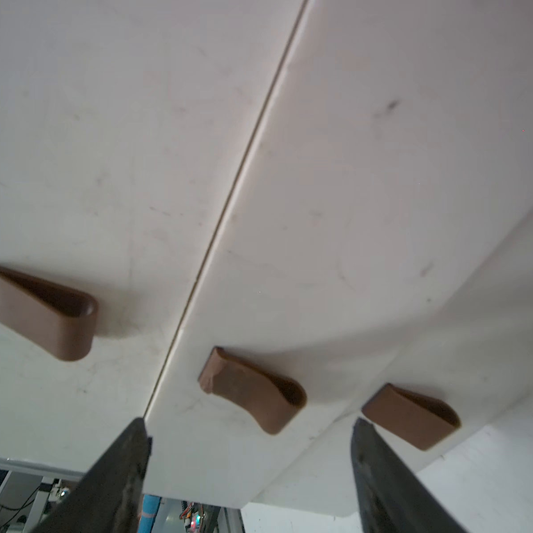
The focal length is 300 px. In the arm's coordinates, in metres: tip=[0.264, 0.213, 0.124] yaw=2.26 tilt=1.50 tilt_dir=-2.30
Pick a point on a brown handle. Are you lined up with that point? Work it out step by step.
Brown handle: at (45, 309)
Spot straight below the gripper: (517, 499)
Gap right in the picture ≈ 0.006 m, ignoring height (the point only appears left of the landing spot because of the viewpoint)
Gap up in the picture ≈ 0.018 m
Picture right, in the arm's axes = (cos(yaw), sin(yaw)) = (cos(2.26), sin(2.26)) = (-0.636, 0.772)
Picture up, in the arm's axes = (-sin(yaw), cos(yaw)) = (-0.772, -0.636)
Move = gap right * picture right + gap up * picture up = 0.006 * (-0.636, 0.772) + 0.018 * (-0.772, -0.636) = (-0.018, -0.007) m
Goal = tip + move = (0.264, 0.213) + (-0.018, -0.007) = (0.246, 0.206) m
Length of the move = sqrt((-0.018)^2 + (-0.007)^2) = 0.019 m
Lined up (within 0.02 m)? 0.019 < 0.02, so yes
